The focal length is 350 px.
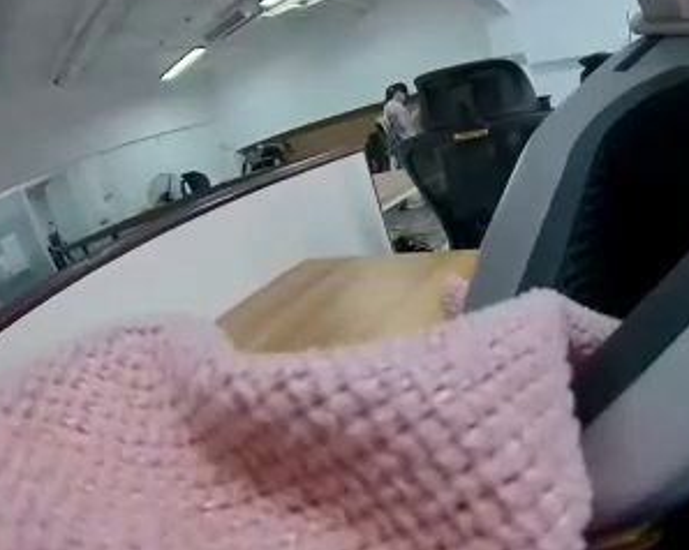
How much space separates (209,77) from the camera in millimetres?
5963

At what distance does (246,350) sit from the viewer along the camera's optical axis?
26.65 inches

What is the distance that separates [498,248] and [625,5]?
4797 millimetres

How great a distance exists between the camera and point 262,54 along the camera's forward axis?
5.292m

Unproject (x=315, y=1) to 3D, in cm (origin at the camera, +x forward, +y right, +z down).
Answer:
(402.8, -63.7, -346.7)

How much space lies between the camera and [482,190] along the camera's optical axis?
3.226ft

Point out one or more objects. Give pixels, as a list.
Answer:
- cloth [213,523]

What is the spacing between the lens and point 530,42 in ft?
10.788

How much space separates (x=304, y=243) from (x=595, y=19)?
4292 mm

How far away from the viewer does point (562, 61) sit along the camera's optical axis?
3178 millimetres

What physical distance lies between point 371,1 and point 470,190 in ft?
15.000

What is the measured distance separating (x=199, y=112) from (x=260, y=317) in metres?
6.570

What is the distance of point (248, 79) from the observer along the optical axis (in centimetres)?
566.2

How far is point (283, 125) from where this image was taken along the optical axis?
578.9 cm

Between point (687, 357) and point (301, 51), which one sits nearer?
point (687, 357)

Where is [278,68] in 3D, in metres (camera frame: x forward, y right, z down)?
(5.280, -1.207, -3.160)

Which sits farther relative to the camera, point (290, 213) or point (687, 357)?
point (290, 213)

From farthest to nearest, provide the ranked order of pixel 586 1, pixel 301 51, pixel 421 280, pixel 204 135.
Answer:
pixel 204 135, pixel 301 51, pixel 586 1, pixel 421 280
